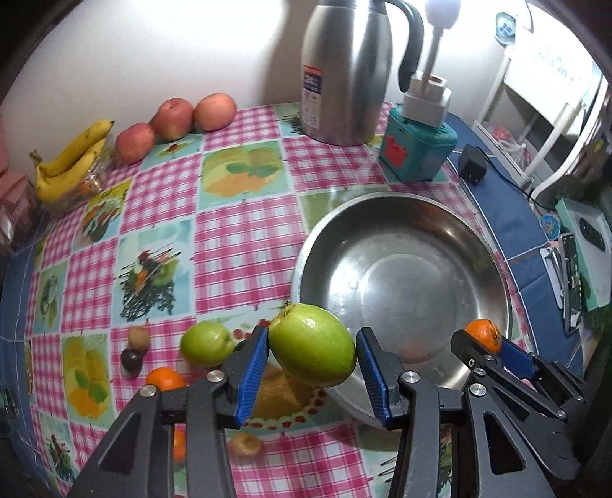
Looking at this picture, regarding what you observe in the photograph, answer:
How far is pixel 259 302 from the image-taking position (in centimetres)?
21.2

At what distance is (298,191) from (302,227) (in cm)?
5.2

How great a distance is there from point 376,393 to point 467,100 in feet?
2.214

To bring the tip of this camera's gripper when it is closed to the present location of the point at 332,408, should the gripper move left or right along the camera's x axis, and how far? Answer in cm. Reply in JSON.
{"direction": "right", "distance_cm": 2.0}

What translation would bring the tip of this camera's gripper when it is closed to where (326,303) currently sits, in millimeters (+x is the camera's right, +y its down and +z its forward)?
(15, -4, 80)

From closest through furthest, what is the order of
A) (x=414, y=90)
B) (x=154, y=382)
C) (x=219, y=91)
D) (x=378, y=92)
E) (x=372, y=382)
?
(x=372, y=382)
(x=154, y=382)
(x=414, y=90)
(x=378, y=92)
(x=219, y=91)

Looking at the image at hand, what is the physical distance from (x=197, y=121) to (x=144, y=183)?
0.446 feet

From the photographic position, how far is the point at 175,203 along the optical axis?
254 millimetres

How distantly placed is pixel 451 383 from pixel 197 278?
0.274 meters

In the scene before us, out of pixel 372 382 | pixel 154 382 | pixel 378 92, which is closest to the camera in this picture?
pixel 372 382

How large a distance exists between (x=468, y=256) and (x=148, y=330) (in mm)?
358

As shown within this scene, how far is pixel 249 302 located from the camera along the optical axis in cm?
21.2

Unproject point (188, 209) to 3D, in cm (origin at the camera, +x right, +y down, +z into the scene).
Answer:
(-14.8, -7.3, 25.2)

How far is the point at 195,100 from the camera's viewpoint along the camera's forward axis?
12.09 inches

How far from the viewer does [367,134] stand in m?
0.302

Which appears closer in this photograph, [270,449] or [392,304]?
[270,449]

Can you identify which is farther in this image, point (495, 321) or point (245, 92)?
point (245, 92)

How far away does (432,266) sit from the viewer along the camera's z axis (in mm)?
234

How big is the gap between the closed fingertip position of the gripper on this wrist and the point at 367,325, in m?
0.094

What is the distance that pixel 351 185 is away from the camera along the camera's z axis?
27.3 centimetres

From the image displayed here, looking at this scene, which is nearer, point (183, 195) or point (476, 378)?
point (476, 378)

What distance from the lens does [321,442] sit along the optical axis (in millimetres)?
162

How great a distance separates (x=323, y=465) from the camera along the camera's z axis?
150mm

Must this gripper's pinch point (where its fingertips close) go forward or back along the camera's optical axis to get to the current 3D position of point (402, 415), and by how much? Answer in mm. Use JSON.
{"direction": "back", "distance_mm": 71}

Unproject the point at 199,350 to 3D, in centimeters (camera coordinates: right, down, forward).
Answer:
(-8.5, 6.3, 16.1)

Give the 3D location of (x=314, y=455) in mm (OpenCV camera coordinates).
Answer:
(4, 158, 155)

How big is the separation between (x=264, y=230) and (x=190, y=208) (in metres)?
0.102
